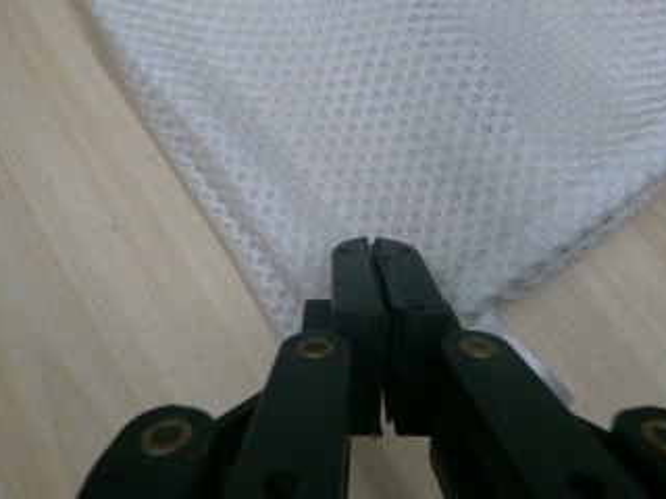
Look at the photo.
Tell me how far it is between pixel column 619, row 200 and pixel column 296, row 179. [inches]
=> 3.3 in.
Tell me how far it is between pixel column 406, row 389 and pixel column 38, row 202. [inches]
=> 4.5 in.
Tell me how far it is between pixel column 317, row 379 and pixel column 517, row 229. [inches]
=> 3.2 in.
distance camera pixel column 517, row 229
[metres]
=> 0.115 m.
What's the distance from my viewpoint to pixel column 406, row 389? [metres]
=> 0.069 m.
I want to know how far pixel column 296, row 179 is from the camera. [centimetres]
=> 12.0 cm.
